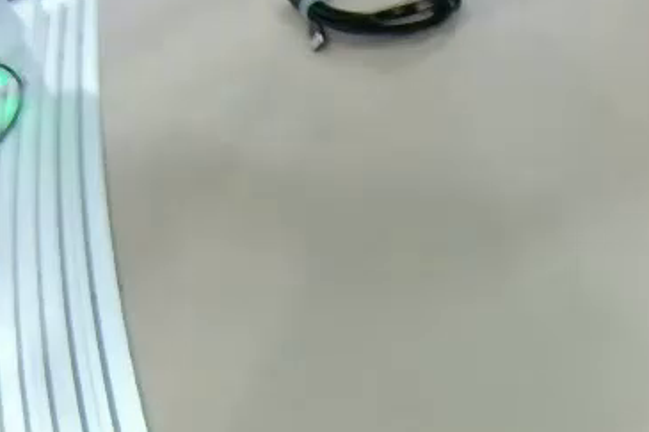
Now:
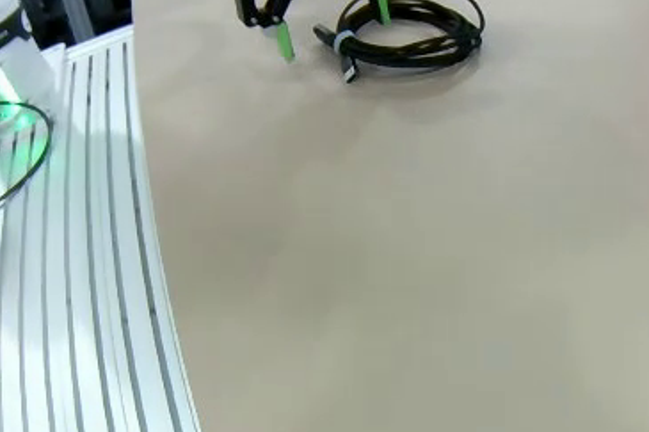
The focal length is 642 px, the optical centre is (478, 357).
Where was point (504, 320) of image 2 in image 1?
[466, 328]
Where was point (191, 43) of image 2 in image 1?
[156, 4]
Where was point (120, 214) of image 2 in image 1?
[89, 181]
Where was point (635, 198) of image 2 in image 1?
[616, 186]
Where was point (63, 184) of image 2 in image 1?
[34, 148]
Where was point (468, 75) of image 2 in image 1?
[447, 39]
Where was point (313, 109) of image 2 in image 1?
[278, 81]
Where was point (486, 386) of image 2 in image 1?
[444, 402]
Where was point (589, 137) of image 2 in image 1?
[571, 115]
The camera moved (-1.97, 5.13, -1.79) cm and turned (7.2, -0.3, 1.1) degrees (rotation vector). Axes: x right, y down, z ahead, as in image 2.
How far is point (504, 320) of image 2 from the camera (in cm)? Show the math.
Same point in image 1: (466, 328)
Lens distortion: small
Without the rotation = (466, 328) rotated by (-7.2, 0.3, -1.1) degrees = (470, 409)
Shift in y = 409 − 320 = 89 px
Pixels from centre = 409 − 357 = 52 px
Depth = (focal length × move down − pixels from centre × move ahead) / shift = (642 × 5.13 − 52 × (-1.79)) / 89 = (3293.46 − (-93.08)) / 89 = 3386.54 / 89 = 38.1 cm
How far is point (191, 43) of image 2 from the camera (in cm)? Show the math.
Same point in image 1: (156, 4)
Lens distortion: too large to triangulate
Depth by eye ≈ 55.3 cm
